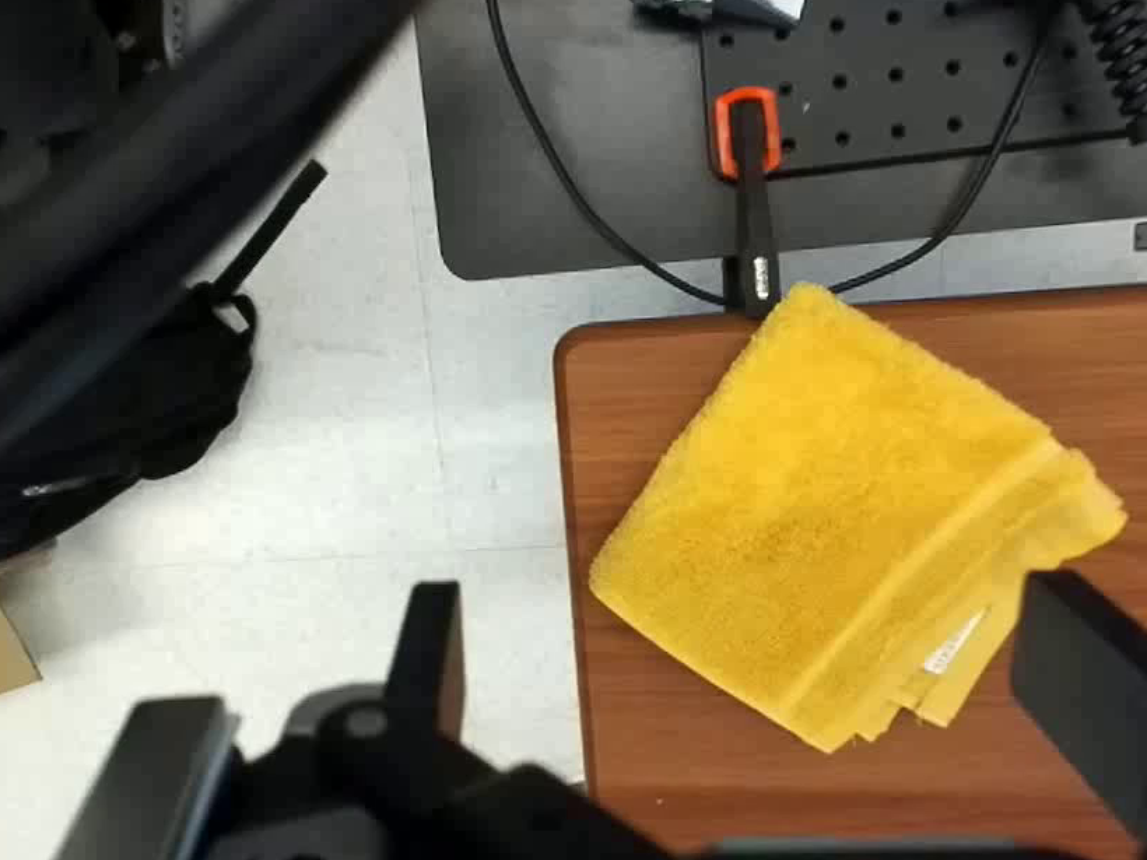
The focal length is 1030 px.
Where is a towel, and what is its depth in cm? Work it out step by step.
Position in the image: (818, 508)
Endpoints: (740, 700), (976, 378)
Span in pixels = sqrt((976 - 740)^2 + (700 - 378)^2) = 399 px
Actual span: about 17.8 cm
Depth = focal length * actual span / span in pixels = 1030 * 17.8 / 399 = 45.9 cm
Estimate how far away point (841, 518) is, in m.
0.459
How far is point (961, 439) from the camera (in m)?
0.437
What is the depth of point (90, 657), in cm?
152.8
